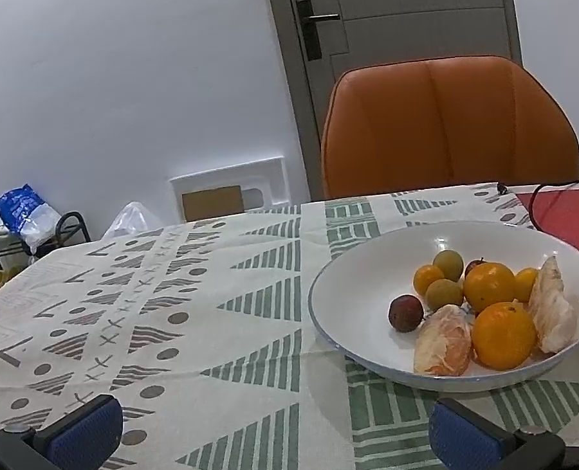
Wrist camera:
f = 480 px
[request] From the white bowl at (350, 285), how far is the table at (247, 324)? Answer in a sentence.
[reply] Taking depth into account, the white bowl at (350, 285) and the table at (247, 324) are 9 centimetres apart.
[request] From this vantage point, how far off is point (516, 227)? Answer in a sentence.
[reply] The depth of point (516, 227) is 37 centimetres.
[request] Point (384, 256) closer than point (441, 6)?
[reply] Yep
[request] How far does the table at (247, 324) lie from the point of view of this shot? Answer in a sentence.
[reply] Along the camera's viewing axis, the table at (247, 324) is 38 centimetres out.
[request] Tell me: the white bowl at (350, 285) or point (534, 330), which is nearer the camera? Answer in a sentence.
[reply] In this photo, of the white bowl at (350, 285) and point (534, 330), the one closer to the camera is point (534, 330).
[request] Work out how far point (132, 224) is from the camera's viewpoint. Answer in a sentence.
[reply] The range from the camera to point (132, 224) is 178 centimetres.
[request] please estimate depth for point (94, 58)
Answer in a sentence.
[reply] Point (94, 58) is at a depth of 175 centimetres.
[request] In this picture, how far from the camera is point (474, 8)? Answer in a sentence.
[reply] Point (474, 8) has a depth from the camera of 155 centimetres.
